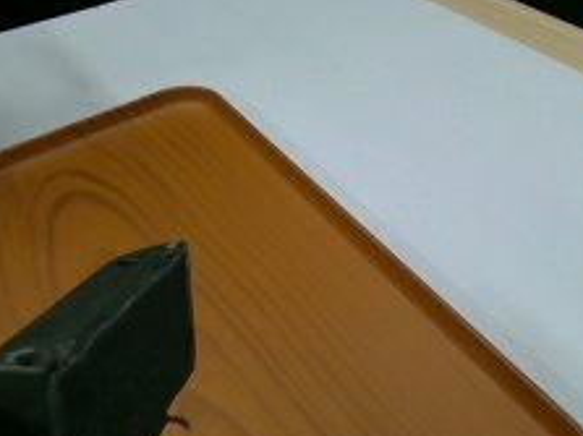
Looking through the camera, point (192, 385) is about 0.265m away.
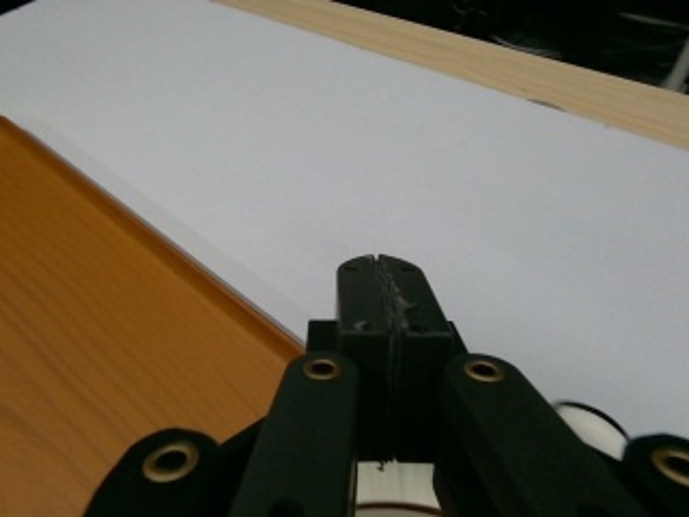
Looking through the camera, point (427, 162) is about 0.298m away.
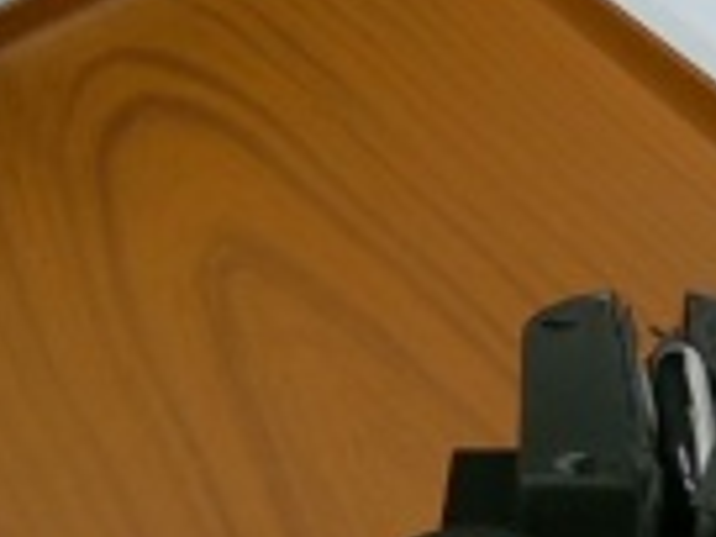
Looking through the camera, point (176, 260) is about 0.296m away.
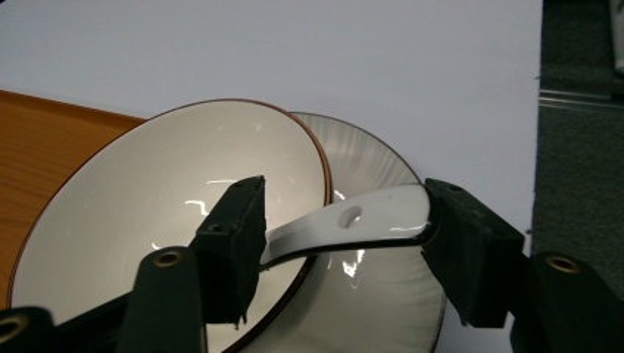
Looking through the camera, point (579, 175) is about 0.947m away.
